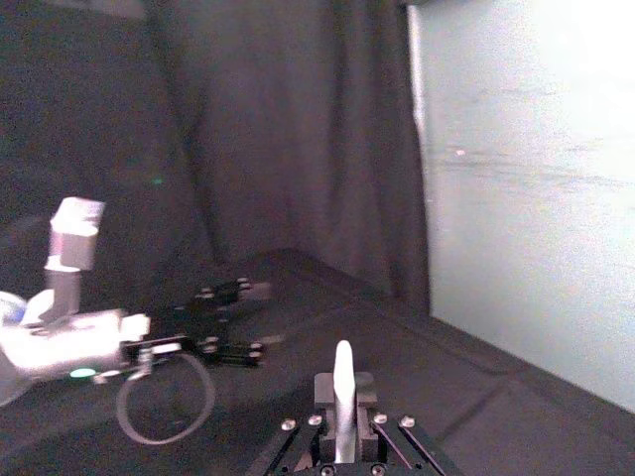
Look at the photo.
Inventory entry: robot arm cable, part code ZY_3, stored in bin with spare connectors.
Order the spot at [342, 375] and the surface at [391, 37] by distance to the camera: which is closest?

The spot at [342, 375].

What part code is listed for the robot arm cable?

ZY_3

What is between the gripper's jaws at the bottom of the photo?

A slim white object with a rounded tip

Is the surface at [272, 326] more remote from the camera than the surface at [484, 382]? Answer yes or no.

Yes.

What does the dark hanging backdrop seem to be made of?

Fabric

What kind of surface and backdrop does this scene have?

The work surface is dark and cloth-like, with dark curtains behind it and a pale panel on the right.

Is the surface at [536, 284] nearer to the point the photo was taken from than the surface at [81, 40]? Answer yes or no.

No.

